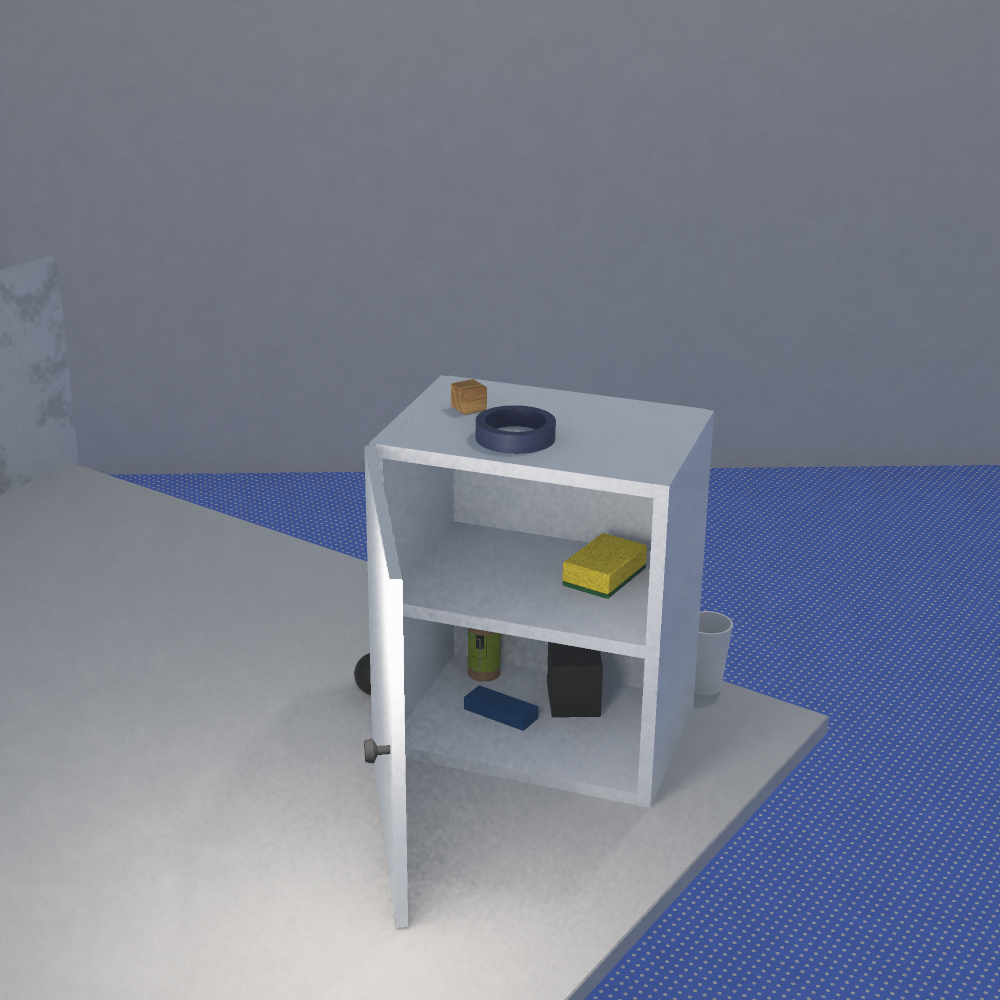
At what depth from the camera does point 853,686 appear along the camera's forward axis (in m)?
3.660

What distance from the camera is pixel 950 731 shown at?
349.6cm

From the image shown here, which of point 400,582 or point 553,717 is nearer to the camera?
point 400,582

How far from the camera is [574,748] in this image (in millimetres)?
2169

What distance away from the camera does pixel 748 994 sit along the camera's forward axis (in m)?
2.752

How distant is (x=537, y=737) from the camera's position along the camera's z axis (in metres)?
2.192

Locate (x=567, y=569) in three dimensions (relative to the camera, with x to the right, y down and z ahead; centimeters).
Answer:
(8.8, 9.0, 211.2)

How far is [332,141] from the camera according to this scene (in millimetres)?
4307

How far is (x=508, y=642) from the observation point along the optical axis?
2.352 metres

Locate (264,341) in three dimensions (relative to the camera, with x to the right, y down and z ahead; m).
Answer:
(-0.656, -0.442, 4.531)

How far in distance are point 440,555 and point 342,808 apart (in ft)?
1.194

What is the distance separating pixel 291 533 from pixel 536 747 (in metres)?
2.265

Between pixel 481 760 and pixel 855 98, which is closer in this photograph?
pixel 481 760

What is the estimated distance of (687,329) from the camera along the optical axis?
15.022ft

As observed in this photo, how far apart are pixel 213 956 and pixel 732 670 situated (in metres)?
2.087

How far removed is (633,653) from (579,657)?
23.9 cm

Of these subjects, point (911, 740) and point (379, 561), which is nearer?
point (379, 561)
